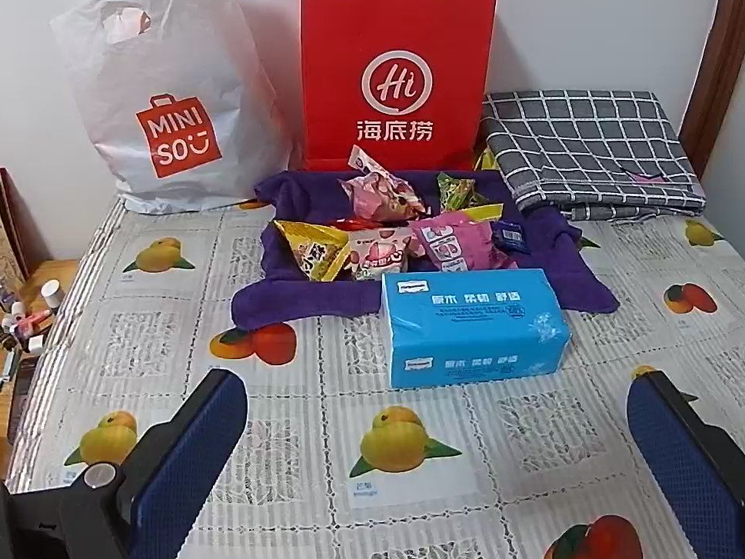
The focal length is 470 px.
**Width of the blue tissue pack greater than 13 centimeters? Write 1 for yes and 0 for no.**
0

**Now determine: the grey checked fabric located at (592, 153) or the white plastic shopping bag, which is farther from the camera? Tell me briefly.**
The grey checked fabric sits farther back.

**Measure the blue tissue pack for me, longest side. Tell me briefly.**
Somewhere around 15.3 centimeters.

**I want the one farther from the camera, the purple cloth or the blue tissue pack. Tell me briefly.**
The purple cloth, I'd say.

